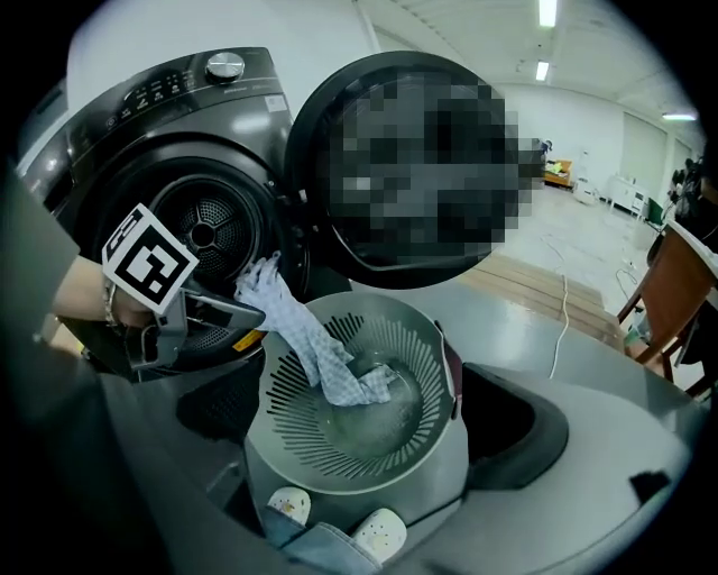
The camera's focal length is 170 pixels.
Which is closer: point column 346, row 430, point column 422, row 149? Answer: point column 422, row 149
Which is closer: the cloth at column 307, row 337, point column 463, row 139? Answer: point column 463, row 139
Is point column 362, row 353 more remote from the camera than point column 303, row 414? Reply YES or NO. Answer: YES
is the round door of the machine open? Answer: yes, it's open
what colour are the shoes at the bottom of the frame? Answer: white, with small coloured spots
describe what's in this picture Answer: A fisheye view of a hand-held gripper with a black-and-white marker holding a pale checked cloth over a slotted basket, in front of an open dark front-loading laundry machine in a bright room.
